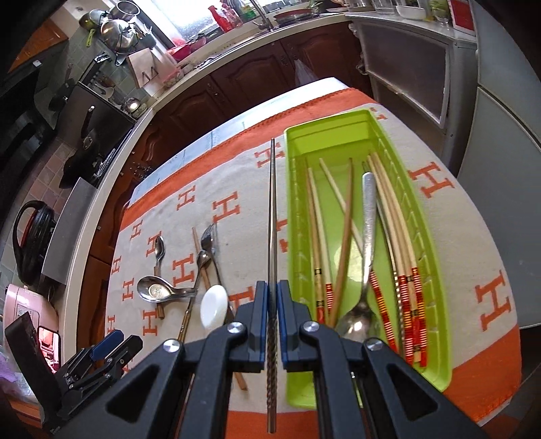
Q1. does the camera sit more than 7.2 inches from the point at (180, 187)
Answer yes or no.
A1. Yes.

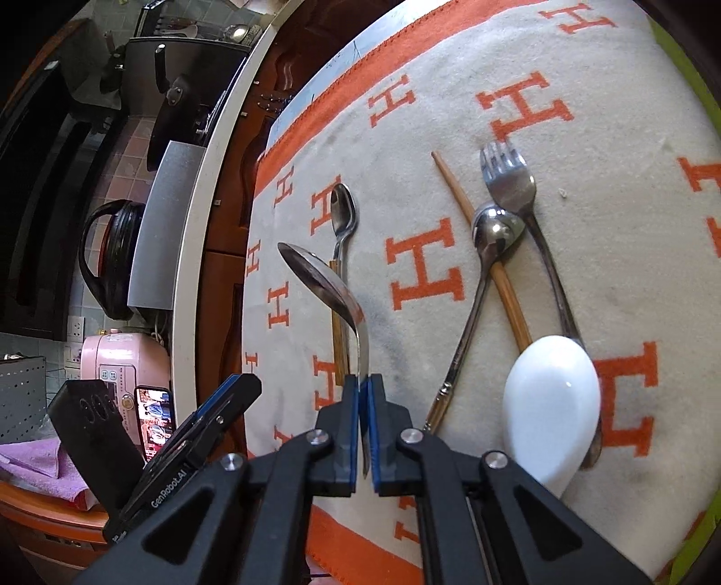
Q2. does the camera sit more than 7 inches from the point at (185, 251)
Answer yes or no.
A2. Yes.

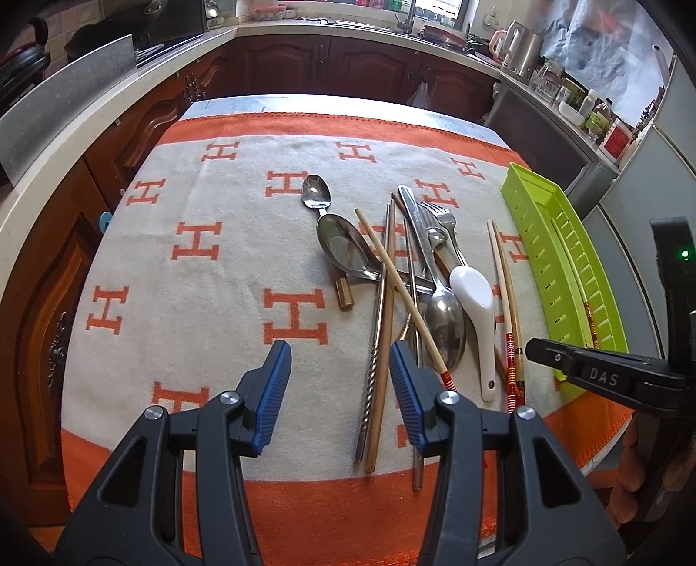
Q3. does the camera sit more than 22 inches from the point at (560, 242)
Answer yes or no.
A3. No.

